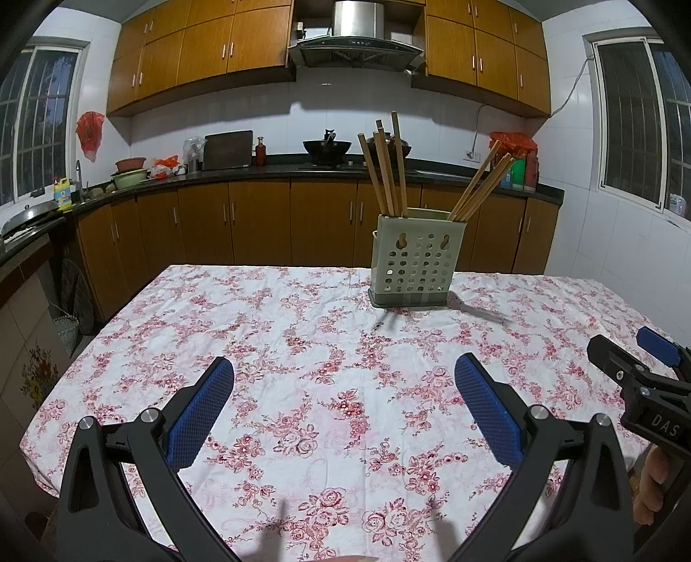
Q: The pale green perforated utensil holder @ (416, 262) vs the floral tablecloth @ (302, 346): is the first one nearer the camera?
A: no
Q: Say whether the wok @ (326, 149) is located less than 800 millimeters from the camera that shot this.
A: no
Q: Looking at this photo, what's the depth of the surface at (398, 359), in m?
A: 0.313 meters
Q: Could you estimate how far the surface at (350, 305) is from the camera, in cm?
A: 42.1 centimeters
